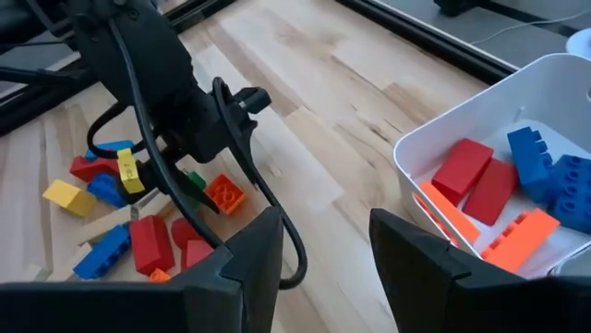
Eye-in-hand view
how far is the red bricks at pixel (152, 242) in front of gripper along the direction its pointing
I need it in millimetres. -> 184
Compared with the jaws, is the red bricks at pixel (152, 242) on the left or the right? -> left
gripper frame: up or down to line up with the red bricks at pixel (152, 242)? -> down
